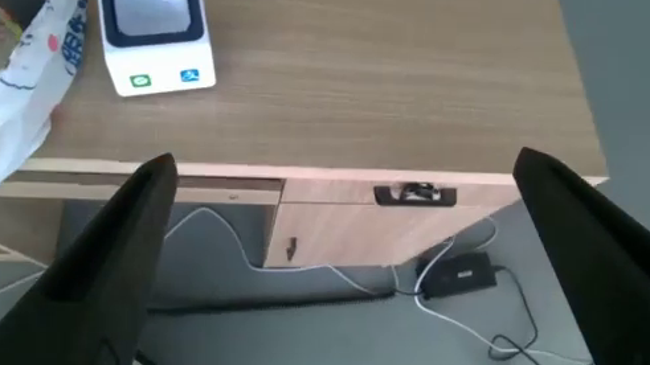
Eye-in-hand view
[request] Depth estimate for the point at 559,151, please. Give it in inches. A rough figure will do.
[reply] Estimated at 18 in.
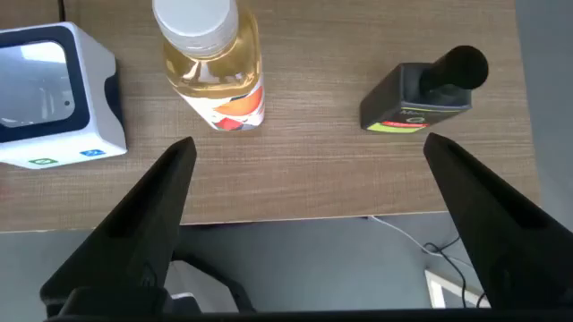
[request] Depth estimate for the point at 24,154, please. Give it in inches. A rough figure will do.
[reply] Estimated at 11 in.
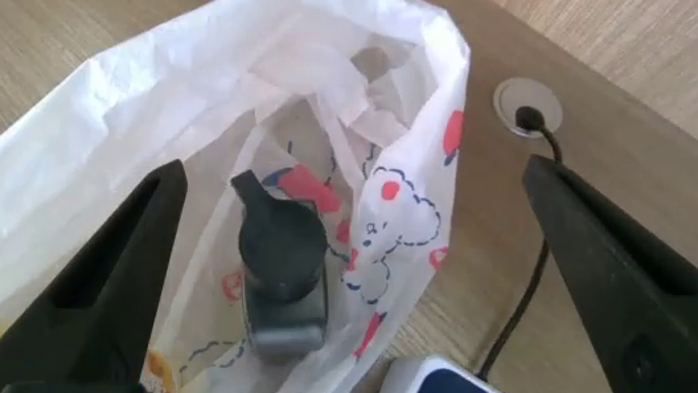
[request] Depth estimate for the point at 685,391, please. Give it in inches. A rough figure will do.
[reply] Estimated at 3 in.
